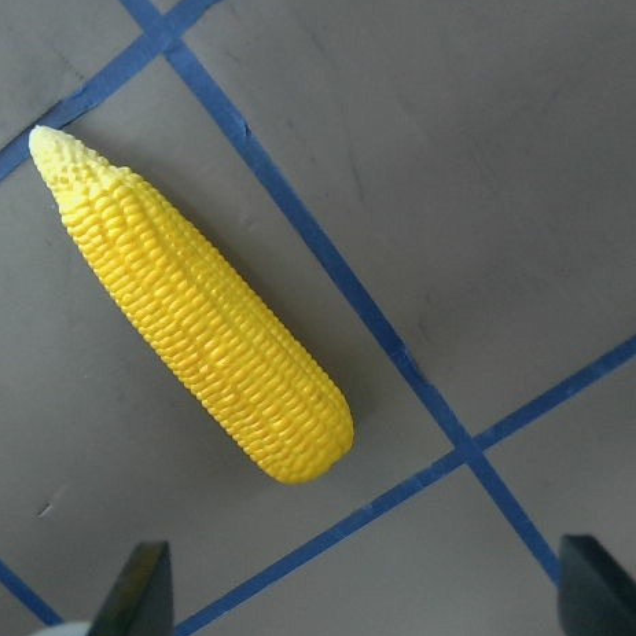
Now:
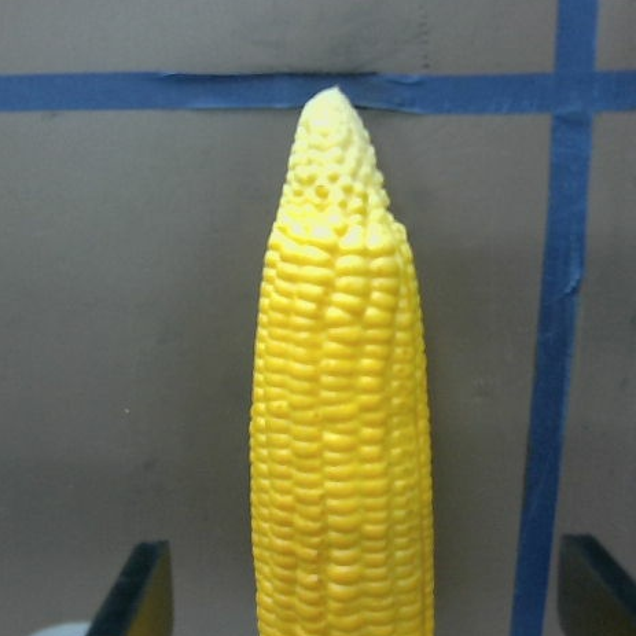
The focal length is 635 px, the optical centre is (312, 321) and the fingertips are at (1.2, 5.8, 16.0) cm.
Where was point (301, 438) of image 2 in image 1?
[146, 304]
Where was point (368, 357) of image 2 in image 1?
[146, 241]
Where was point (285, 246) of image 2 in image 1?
[68, 220]
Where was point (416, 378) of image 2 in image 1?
[186, 235]
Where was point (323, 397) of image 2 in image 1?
[139, 276]
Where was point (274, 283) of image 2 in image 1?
[78, 242]
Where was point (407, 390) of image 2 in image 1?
[182, 244]
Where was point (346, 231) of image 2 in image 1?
[89, 189]
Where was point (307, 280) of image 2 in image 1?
[88, 227]
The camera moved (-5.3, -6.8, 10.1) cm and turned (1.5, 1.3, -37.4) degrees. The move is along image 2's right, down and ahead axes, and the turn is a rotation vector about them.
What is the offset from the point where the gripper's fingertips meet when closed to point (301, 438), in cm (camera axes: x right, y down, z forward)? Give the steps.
In image 1: (146, 304)
Lens distortion: small
Corrected for the turn = (146, 304) rotated by (-1.5, -1.3, 37.4) degrees = (171, 217)
Parallax in y = 217 - 438 = -221 px
Pixels from centre = 217 - 321 = -104 px
Depth = (focal length · move down - pixels from centre · move ahead) / parallax = (635 · (-6.8) - (-104) · 10.1) / (-221) = (-4318 - (-1050.4)) / (-221) = -3267.6 / (-221) = 14.8 cm
Right of the camera = (x - centre x) · depth / focal length = (301 - 312) · 14.8 / 635 = -0.3 cm
Down from the camera = (y - centre y) · depth / focal length = (438 - 321) · 14.8 / 635 = 2.7 cm
From the fingertips = (right, down, depth) - fingertips = (-0.3, 2.7, 14.8) - (1.2, 5.8, 16.0) = (-1.5, -3.1, -1.2) cm
If I closed now, would that point be between the fingertips? no
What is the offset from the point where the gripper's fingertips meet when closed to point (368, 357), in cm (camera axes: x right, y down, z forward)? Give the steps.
In image 1: (146, 241)
Lens distortion: small
Corrected for the turn = (146, 241) rotated by (-1.5, -1.3, 37.4) degrees = (210, 168)
Parallax in y = 168 - 357 = -189 px
Pixels from centre = 168 - 321 = -153 px
Depth = (focal length · move down - pixels from centre · move ahead) / parallax = (635 · (-6.8) - (-153) · 10.1) / (-189) = (-4318 - (-1545.3)) / (-189) = -2772.7 / (-189) = 14.7 cm
Right of the camera = (x - centre x) · depth / focal length = (368 - 312) · 14.7 / 635 = 1.3 cm
Down from the camera = (y - centre y) · depth / focal length = (357 - 321) · 14.7 / 635 = 0.8 cm
From the fingertips = (right, down, depth) - fingertips = (1.3, 0.8, 14.7) - (1.2, 5.8, 16.0) = (0.1, -5.0, -1.3) cm
If I closed now, would that point be between the fingertips? no
